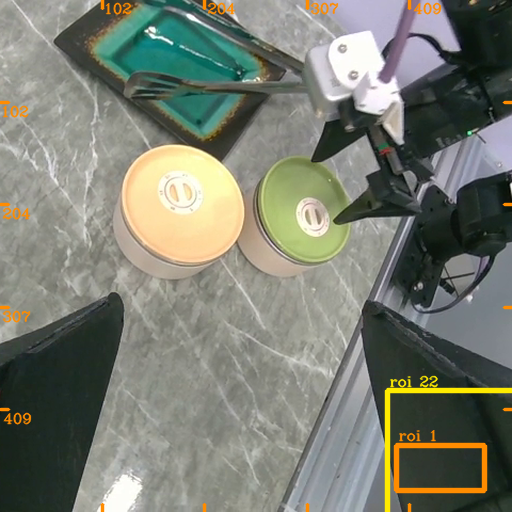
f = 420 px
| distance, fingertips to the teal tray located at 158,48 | 44.5 centimetres |
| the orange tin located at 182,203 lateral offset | Left by 6.5 centimetres |
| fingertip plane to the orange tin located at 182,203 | 20.1 centimetres |
